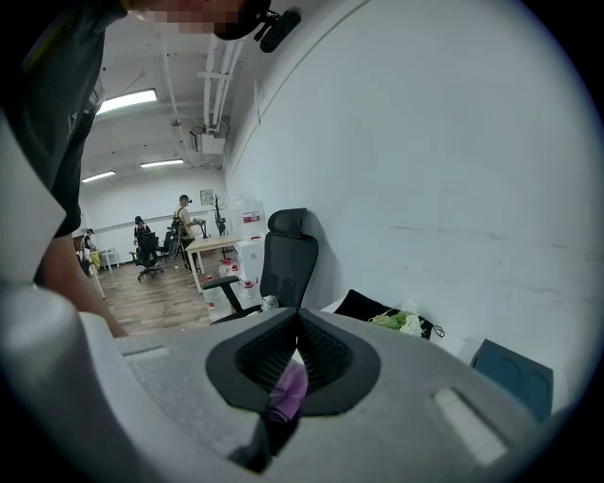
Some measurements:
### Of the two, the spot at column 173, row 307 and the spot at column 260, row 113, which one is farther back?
the spot at column 173, row 307

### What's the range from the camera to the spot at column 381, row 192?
453mm

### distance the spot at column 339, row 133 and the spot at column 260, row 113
1428mm

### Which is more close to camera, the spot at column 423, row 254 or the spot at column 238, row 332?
the spot at column 238, row 332

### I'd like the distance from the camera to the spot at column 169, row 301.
2144mm

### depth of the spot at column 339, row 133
562mm

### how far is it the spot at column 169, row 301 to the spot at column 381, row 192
3576mm

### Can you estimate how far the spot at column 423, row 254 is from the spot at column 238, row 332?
504mm

